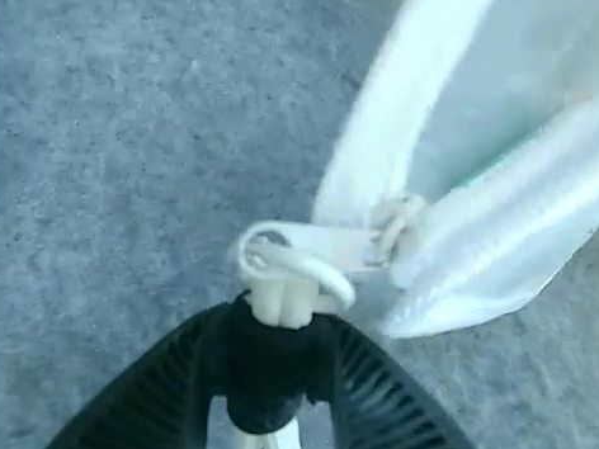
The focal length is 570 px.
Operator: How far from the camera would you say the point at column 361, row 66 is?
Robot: 30.7 cm.
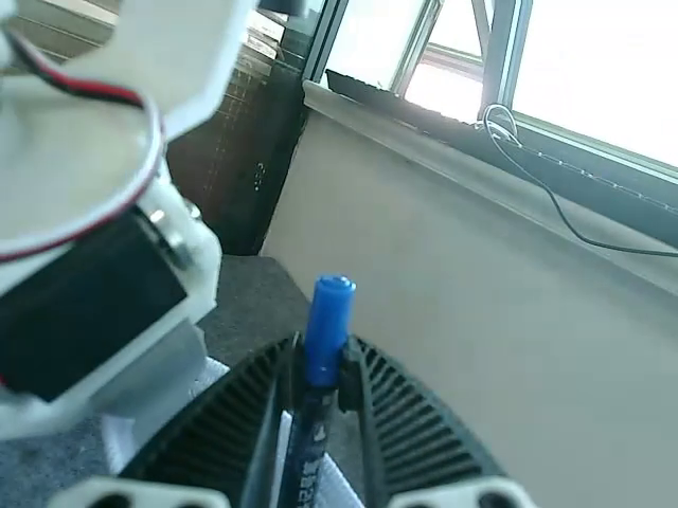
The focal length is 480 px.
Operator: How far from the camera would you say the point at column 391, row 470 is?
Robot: 8.3 cm.
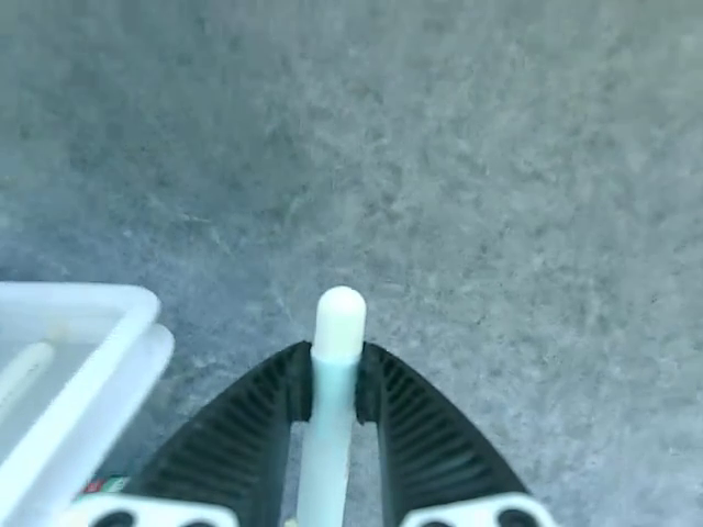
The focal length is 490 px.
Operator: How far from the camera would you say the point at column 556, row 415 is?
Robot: 19.4 cm.
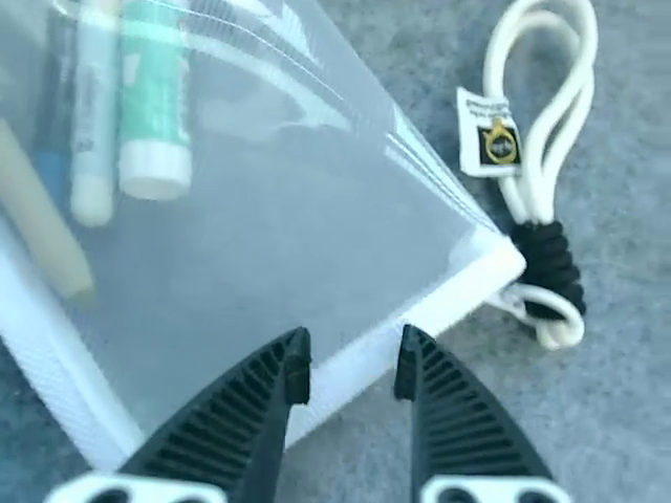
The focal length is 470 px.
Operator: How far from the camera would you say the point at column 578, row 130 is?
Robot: 16.6 cm.
